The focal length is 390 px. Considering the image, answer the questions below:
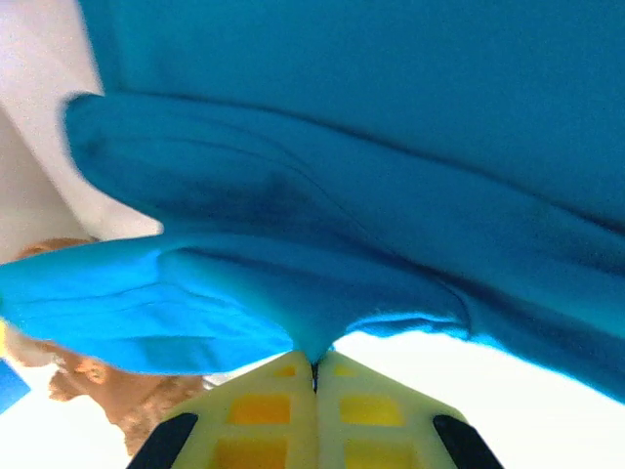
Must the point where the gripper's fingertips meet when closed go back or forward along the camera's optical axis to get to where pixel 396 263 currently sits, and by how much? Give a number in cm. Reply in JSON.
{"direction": "forward", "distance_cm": 4.7}

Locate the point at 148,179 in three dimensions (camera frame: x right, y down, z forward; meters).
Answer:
(-0.080, -0.027, 0.189)

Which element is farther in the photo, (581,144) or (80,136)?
(80,136)

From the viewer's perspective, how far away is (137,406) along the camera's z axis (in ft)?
1.202

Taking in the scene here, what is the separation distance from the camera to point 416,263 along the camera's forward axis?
5.52 inches

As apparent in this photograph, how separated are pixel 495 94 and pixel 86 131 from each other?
188mm

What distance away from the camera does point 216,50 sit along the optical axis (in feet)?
0.509

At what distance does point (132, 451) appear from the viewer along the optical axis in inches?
14.99

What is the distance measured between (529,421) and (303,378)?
0.506 feet

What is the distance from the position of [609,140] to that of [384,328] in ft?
0.287

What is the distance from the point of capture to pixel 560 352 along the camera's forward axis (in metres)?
0.125

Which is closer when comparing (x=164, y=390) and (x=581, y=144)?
(x=581, y=144)

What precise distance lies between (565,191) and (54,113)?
335 millimetres

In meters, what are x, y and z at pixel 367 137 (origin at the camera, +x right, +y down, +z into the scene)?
(0.021, -0.035, 0.139)

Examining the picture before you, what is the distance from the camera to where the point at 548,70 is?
0.320ft

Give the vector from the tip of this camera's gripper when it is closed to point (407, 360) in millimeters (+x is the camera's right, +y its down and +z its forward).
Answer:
(50, 33, 110)

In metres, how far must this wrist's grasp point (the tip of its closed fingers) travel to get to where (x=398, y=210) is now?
0.067

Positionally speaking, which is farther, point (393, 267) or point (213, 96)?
point (213, 96)

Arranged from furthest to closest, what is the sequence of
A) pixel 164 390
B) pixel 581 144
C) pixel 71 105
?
pixel 164 390
pixel 71 105
pixel 581 144

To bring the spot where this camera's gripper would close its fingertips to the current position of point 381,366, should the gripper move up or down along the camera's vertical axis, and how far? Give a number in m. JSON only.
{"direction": "down", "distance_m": 0.043}

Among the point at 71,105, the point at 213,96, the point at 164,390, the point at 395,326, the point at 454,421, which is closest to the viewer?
the point at 454,421

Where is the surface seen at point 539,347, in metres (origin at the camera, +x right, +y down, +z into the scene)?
(0.076, 0.038, 0.127)

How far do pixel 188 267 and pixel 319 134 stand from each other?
7.0 cm

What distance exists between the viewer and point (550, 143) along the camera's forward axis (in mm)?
106

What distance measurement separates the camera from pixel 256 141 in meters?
0.156

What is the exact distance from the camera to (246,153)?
159 millimetres

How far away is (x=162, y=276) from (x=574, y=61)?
0.493ft
